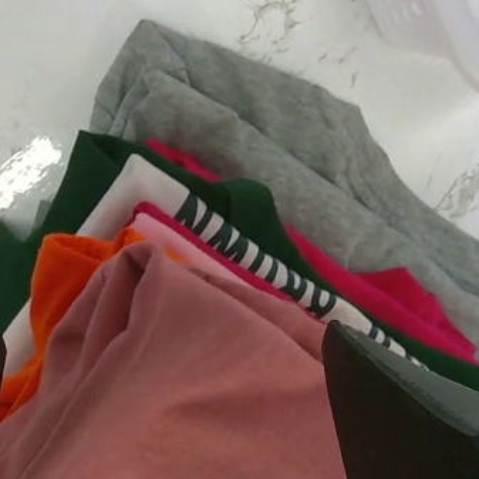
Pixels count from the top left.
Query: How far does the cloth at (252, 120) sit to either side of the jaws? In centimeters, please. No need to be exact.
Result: Right 5 centimeters
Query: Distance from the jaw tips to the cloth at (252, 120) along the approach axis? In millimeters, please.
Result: 160 millimeters
